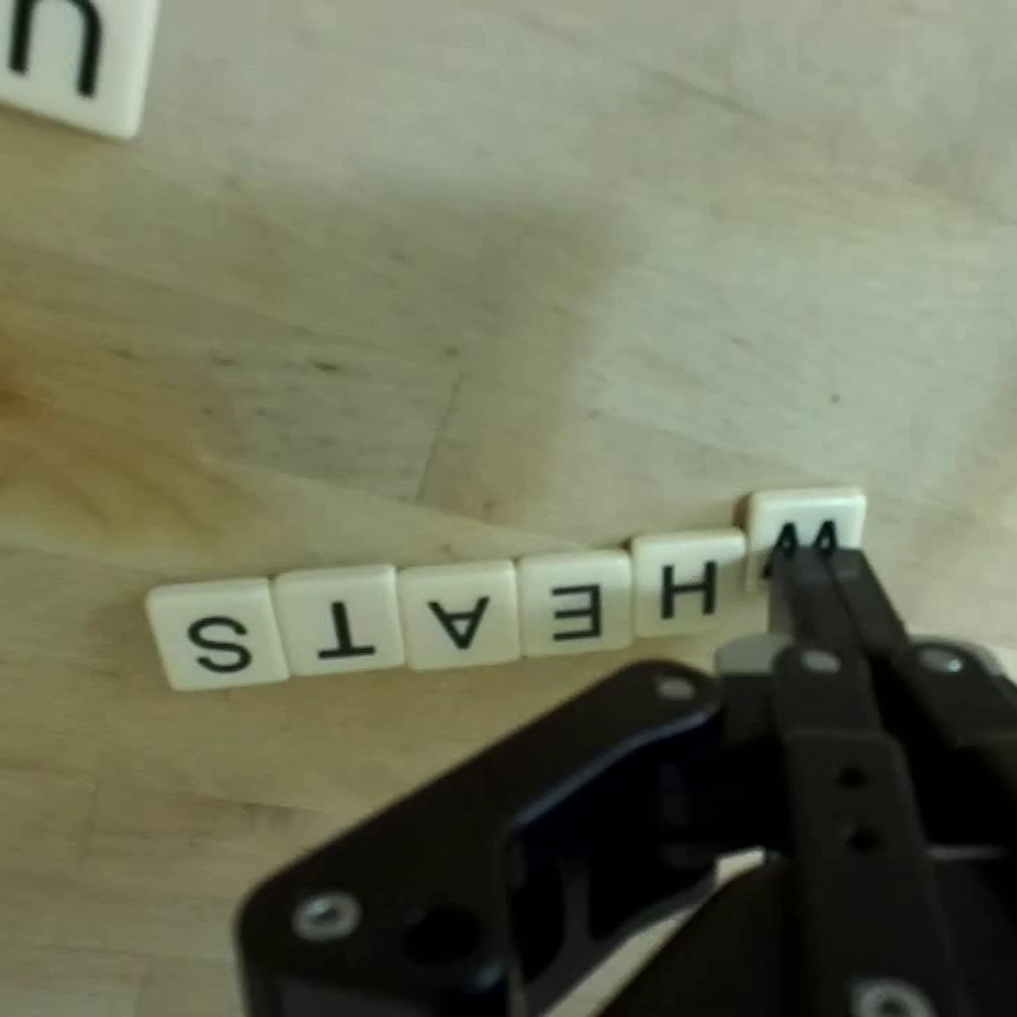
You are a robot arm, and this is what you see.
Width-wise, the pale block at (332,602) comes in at 18 millimeters.
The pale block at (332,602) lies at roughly 162 millimeters from the camera.
